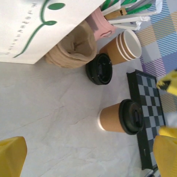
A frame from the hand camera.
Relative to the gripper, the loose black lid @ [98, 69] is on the right.
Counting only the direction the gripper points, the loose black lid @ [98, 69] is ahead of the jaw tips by 33.5 centimeters.
